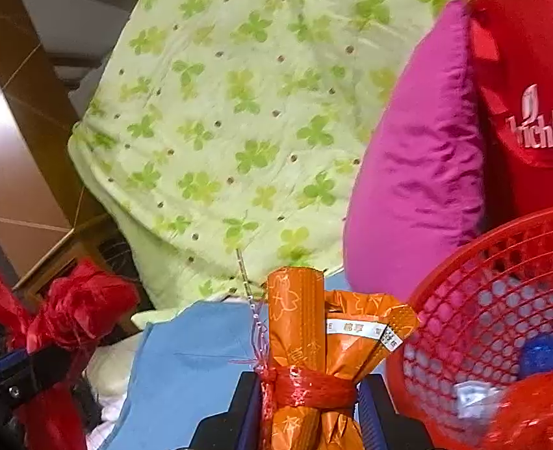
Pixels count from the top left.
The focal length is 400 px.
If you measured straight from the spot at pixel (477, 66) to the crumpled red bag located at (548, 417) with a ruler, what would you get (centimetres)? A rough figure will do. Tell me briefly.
Estimated: 34 cm.
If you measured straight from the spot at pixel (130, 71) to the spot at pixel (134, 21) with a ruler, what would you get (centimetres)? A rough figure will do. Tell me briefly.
Estimated: 18 cm.
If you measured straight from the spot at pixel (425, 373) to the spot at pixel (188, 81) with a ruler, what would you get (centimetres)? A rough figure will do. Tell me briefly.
Estimated: 114 cm.
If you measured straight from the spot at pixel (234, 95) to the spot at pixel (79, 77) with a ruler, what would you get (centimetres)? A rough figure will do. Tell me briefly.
Estimated: 371 cm.
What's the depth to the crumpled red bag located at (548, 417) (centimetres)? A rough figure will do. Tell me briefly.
14 cm, roughly.
